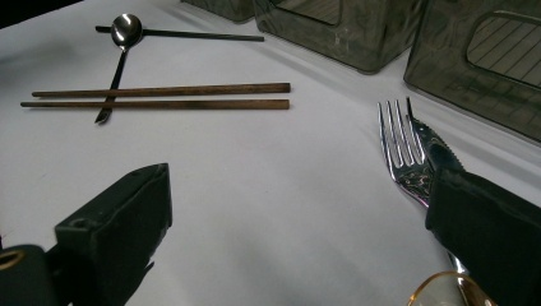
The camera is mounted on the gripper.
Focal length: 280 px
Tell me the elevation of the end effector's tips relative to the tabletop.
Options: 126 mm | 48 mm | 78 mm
48 mm
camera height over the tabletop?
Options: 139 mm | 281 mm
139 mm
